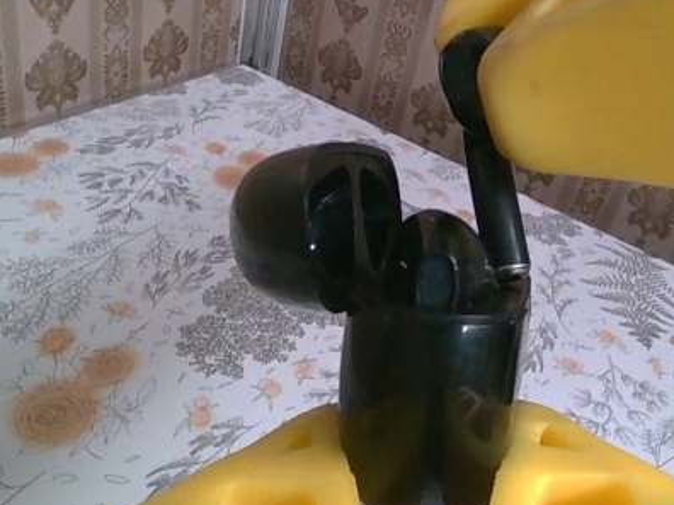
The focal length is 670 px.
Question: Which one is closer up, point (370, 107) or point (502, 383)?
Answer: point (502, 383)

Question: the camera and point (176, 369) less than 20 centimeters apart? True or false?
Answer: False.

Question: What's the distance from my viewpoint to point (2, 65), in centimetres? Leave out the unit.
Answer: 61.7

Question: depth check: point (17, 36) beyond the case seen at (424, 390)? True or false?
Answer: True.

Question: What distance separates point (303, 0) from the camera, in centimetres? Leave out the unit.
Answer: 82.8

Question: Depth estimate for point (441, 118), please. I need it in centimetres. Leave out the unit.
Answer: 78.8

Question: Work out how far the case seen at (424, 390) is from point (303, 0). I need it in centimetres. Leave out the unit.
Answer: 83.1

